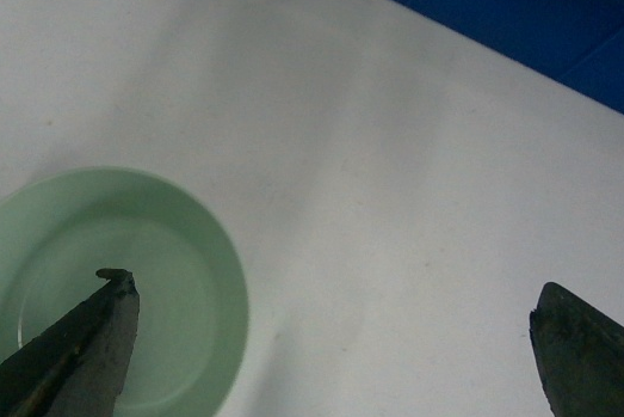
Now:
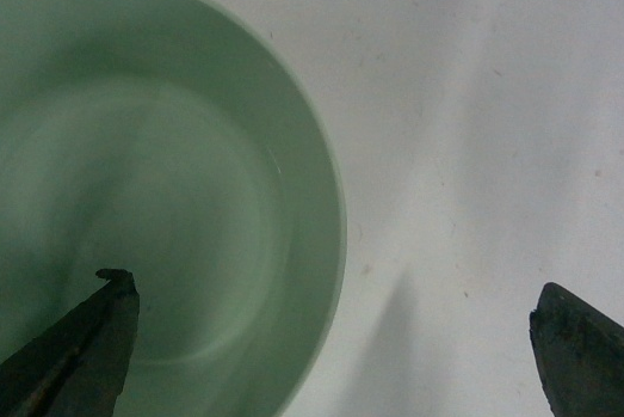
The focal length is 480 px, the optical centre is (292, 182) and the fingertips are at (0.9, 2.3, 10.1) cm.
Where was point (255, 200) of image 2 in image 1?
[203, 293]
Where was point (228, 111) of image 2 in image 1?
[186, 237]
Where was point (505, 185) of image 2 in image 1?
[368, 275]
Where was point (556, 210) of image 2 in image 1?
[402, 290]
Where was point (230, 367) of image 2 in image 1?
[182, 409]
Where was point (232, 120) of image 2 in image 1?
[189, 242]
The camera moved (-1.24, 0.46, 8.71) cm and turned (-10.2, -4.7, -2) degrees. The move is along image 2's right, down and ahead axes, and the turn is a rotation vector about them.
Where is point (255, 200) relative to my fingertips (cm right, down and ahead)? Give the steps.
In image 1: (203, 293)
Lens distortion: small
With the camera's turn undone = (203, 293) rotated by (10.2, 4.7, 2) degrees = (243, 202)
Disparity in x = 243 - 255 = -12 px
Pixels from centre = 243 - 292 = -49 px
Depth = (focal length × move right - pixels from centre × move ahead) / disparity = (480 × (-1.24) - (-49) × 8.71) / (-12) = (-595.2 - (-426.79)) / (-12) = -168.41 / (-12) = 14.0 cm
Right of the camera = (x - centre x) × depth / focal length = (255 - 292) × 14.0 / 480 = -1.1 cm
Down from the camera = (y - centre y) × depth / focal length = (200 - 182) × 14.0 / 480 = 0.5 cm
Offset = (right, down, depth) - fingertips = (-1.1, 0.5, 14.0) - (0.9, 2.3, 10.1) = (-2.0, -1.8, 3.9) cm
Between the fingers? no
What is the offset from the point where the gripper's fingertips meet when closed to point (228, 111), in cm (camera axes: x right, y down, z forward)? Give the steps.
In image 1: (186, 237)
Lens distortion: small
With the camera's turn undone = (186, 237) rotated by (10.2, 4.7, 2) degrees = (227, 148)
Disparity in y = 148 - 111 = 37 px
Pixels from centre = 148 - 182 = -34 px
Depth = (focal length × move down - pixels from centre × move ahead) / disparity = (480 × 0.46 - (-34) × 8.71) / 37 = (220.8 - (-296.14)) / 37 = 516.94 / 37 = 14.0 cm
Right of the camera = (x - centre x) × depth / focal length = (228 - 292) × 14.0 / 480 = -1.9 cm
Down from the camera = (y - centre y) × depth / focal length = (111 - 182) × 14.0 / 480 = -2.1 cm
Offset = (right, down, depth) - fingertips = (-1.9, -2.1, 14.0) - (0.9, 2.3, 10.1) = (-2.8, -4.4, 3.9) cm
Between the fingers? no
